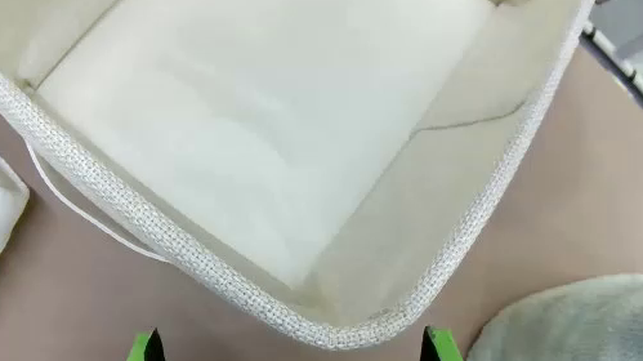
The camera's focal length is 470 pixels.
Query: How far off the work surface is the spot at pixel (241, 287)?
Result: It's 13.6 cm up.
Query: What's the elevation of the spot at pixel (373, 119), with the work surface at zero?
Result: Its height is 0.0 cm.
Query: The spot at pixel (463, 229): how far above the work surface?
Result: Its height is 13.9 cm.
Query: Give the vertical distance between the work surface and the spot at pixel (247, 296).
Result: Its height is 13.6 cm.
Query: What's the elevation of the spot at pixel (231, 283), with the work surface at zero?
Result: It's 13.5 cm up.
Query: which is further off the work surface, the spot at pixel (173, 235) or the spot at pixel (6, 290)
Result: It's the spot at pixel (173, 235).
